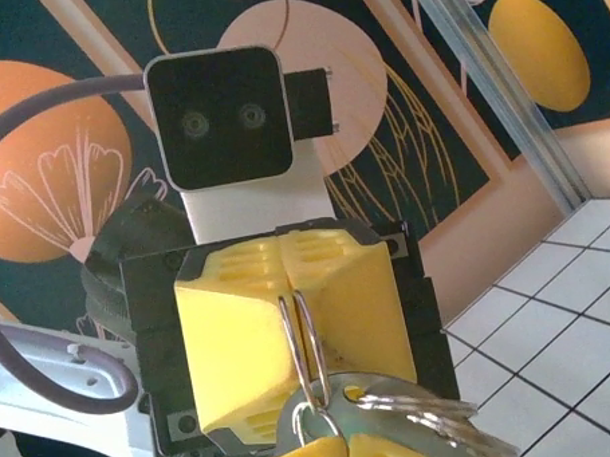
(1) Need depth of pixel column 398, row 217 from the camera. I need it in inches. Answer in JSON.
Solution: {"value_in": 31.7}
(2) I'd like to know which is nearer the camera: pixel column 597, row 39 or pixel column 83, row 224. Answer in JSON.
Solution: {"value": "pixel column 597, row 39"}
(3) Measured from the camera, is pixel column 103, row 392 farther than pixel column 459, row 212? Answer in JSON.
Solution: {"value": false}
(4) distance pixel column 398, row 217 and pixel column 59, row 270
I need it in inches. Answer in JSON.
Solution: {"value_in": 19.3}
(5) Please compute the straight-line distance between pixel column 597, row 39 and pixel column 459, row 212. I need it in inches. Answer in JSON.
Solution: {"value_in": 11.9}
